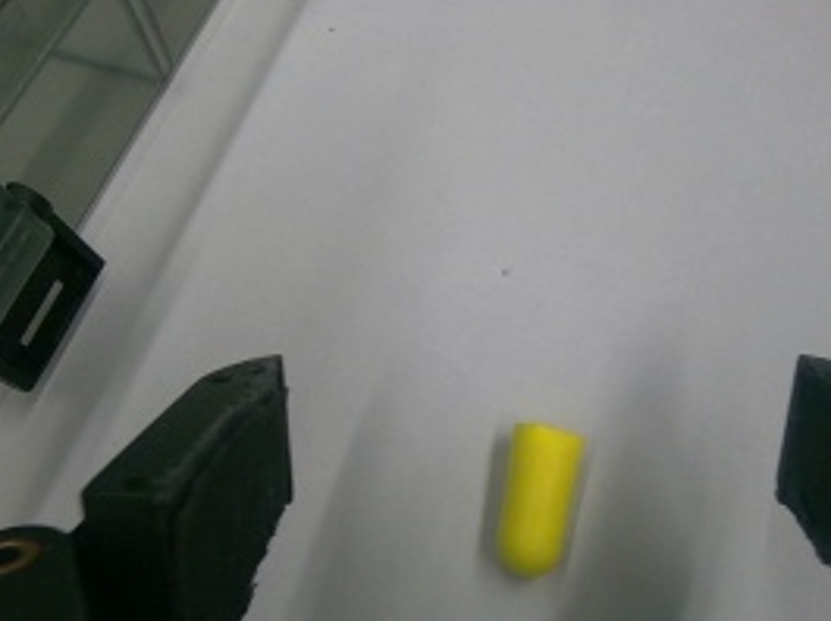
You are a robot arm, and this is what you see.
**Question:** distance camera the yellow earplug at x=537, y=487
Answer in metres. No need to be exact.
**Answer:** It's about 0.11 m away.

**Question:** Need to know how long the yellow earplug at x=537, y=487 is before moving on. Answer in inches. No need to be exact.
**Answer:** I'd put the yellow earplug at x=537, y=487 at 1 in.

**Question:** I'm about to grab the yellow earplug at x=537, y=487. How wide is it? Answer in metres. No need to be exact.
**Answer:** Looks like 0.01 m.

